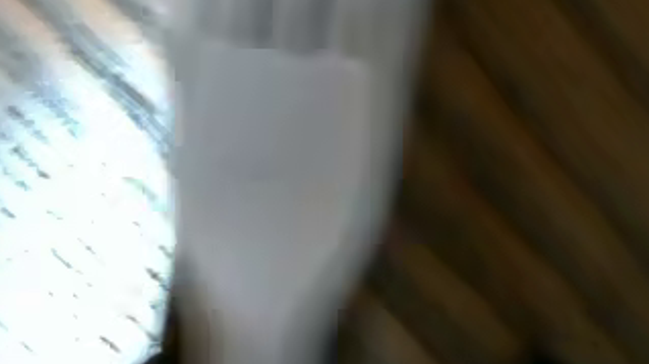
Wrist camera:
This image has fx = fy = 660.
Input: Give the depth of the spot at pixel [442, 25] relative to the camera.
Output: Approximately 7.7 cm
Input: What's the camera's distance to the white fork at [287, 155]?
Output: Approximately 8.0 cm
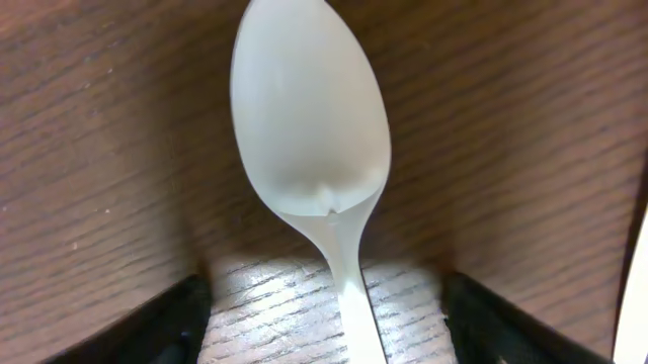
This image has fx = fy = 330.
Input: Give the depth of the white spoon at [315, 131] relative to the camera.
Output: Approximately 8.5 cm
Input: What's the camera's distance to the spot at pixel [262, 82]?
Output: Approximately 8.2 cm
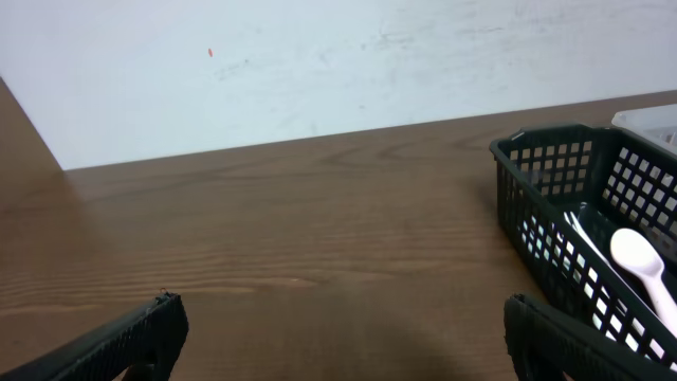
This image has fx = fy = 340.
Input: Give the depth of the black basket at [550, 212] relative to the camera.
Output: Approximately 23.2 cm
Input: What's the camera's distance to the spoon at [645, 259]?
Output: Approximately 27.9 cm
